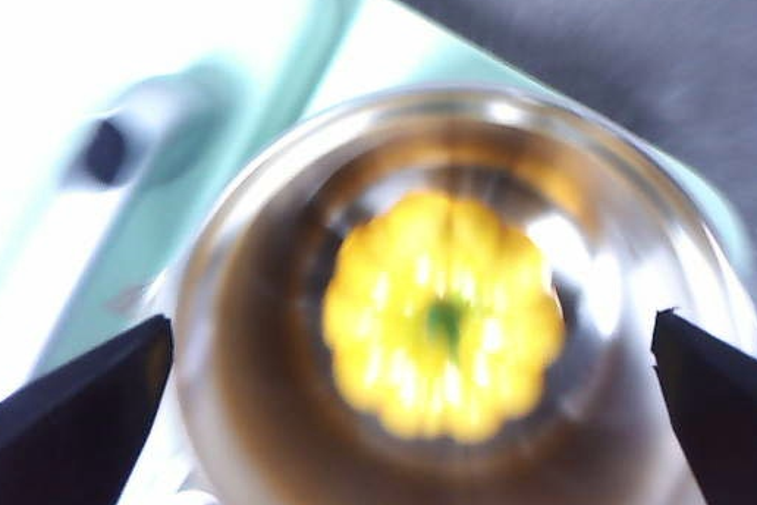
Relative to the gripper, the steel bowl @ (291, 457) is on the left.
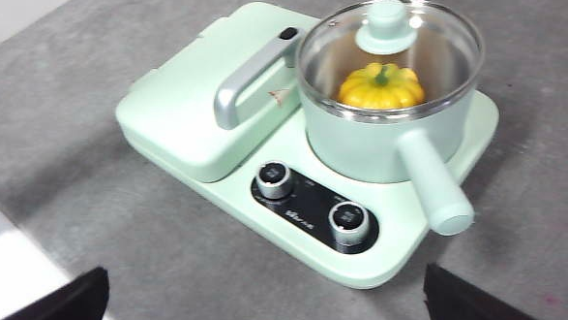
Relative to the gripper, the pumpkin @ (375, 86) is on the right.
